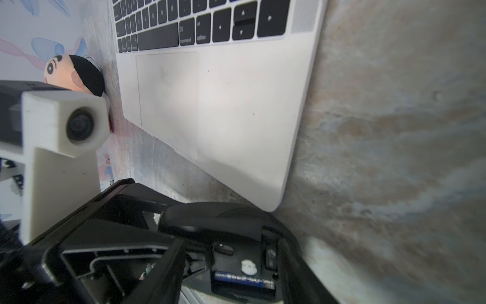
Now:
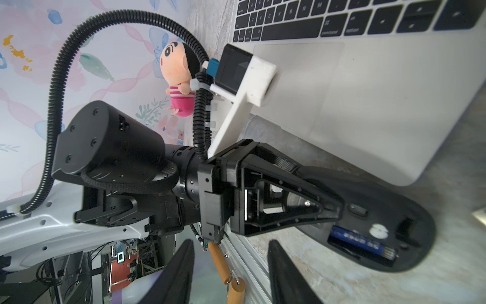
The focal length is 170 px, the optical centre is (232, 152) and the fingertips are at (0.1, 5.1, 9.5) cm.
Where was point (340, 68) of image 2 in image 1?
[202, 81]
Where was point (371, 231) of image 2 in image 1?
[243, 269]
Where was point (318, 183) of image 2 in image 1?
[180, 231]
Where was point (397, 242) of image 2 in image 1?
[269, 273]
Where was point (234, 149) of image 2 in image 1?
[78, 213]
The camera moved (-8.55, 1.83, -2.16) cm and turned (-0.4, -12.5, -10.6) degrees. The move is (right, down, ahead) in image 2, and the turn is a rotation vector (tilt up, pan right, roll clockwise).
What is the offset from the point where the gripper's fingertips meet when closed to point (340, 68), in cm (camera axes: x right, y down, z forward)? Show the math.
Match in image 1: (202, 81)
Lens distortion: small
Without the rotation = (202, 81) rotated by (0.4, 12.5, 10.6) degrees = (253, 79)
Shift in x = 253 − 340 = -87 px
Pixels from centre = 253 − 232 = 21 px
Depth = (focal length × move right − pixels from centre × move ahead) / shift = (170 × (-8.55) − 21 × (-2.16)) / (-87) = (-1453.5 − (-45.36)) / (-87) = -1408.14 / (-87) = 16.2 cm
Right of the camera ≈ 10.4 cm
Down from the camera ≈ -7.4 cm
From the fingertips = (right, down, depth) − fingertips = (10.4, -7.4, 16.2) − (0.1, 5.1, 9.5) = (10.3, -12.5, 6.7) cm
Would the fingertips close on that exact spot? no
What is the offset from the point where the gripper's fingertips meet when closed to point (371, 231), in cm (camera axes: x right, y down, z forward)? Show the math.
Match in image 1: (243, 269)
Lens distortion: small
Without the rotation = (243, 269) rotated by (0.4, 12.5, 10.6) degrees = (258, 274)
Shift in x = 258 − 371 = -113 px
Pixels from centre = 258 − 232 = 26 px
Depth = (focal length × move right − pixels from centre × move ahead) / shift = (170 × (-8.55) − 26 × (-2.16)) / (-113) = (-1453.5 − (-56.16)) / (-113) = -1397.34 / (-113) = 12.4 cm
Right of the camera ≈ 10.2 cm
Down from the camera ≈ 5.4 cm
From the fingertips = (right, down, depth) − fingertips = (10.2, 5.4, 12.4) − (0.1, 5.1, 9.5) = (10.1, 0.3, 2.9) cm
Would the fingertips close on that exact spot? no
